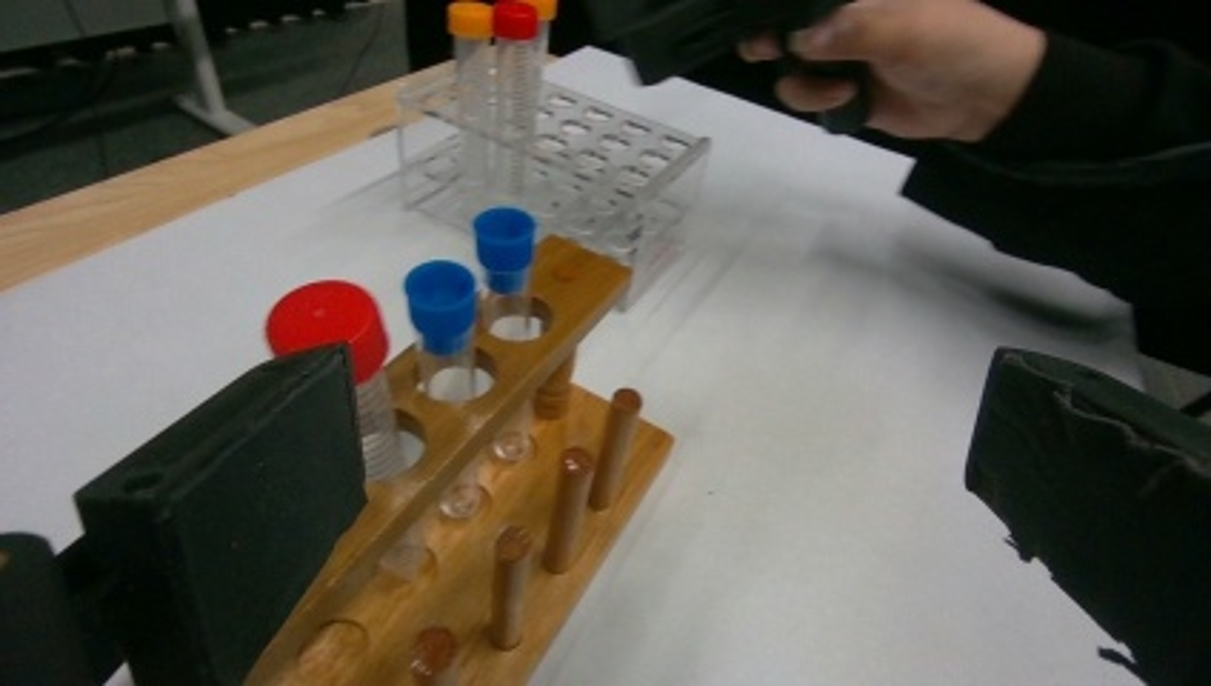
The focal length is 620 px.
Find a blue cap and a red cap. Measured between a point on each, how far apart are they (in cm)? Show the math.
Blue cap: at (438, 284), depth ≈ 14.6 cm
Red cap: at (327, 312), depth ≈ 11.5 cm
Offset across the image ≈ 1.5 cm
Depth offset = 14.6 − 11.5 = 3.1 cm
Straight-line distance = √(offset across the image² + depth offset²) = √(1.5² + 3.1²) = 3.4 cm
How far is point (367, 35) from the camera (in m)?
2.21
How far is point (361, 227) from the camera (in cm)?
35.7
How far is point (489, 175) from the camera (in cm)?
33.5
